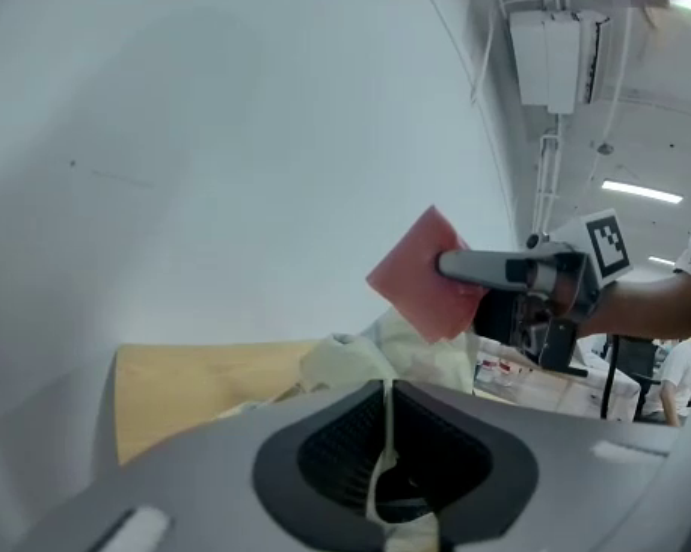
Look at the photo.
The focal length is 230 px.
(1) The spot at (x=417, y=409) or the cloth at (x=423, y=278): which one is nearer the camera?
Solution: the spot at (x=417, y=409)
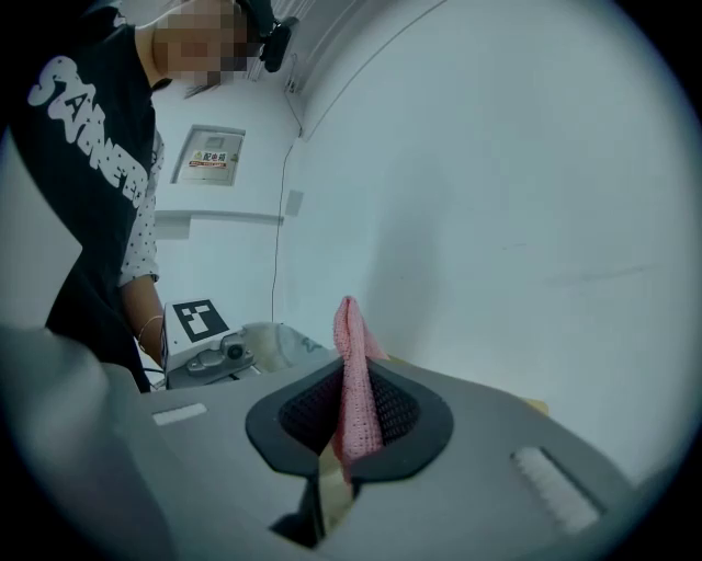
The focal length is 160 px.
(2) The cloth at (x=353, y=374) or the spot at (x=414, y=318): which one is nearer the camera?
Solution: the cloth at (x=353, y=374)
